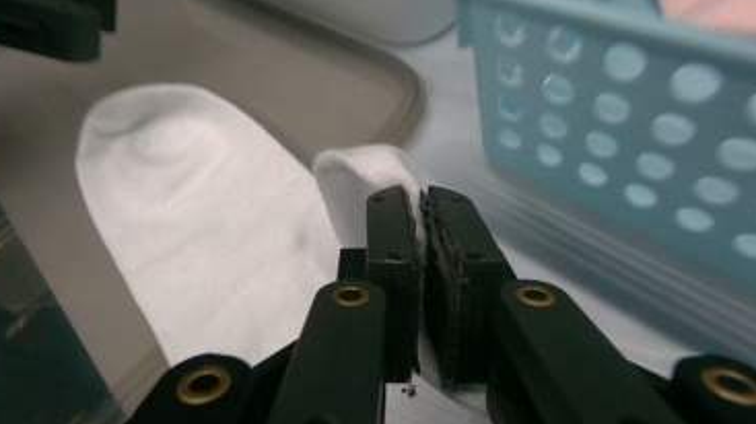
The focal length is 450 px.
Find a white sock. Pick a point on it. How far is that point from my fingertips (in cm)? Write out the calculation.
Where the fingertips would meet: pixel (410, 229), depth ≈ 11.2 cm
White sock: pixel (204, 200), depth ≈ 18.9 cm
Ahead = object depth - fingertip depth = 18.9 - 11.2 = 7.7 cm
Right of the fingertips ≈ -8.1 cm
Down from the fingertips ≈ -0.7 cm
Straight-line distance = √(ahead² + right² + down²) = √(7.7² + (-8.1)² + (-0.7)²) = 11.2 cm
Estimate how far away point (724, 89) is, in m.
0.09
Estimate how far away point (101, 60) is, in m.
0.28
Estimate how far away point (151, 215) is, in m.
0.19
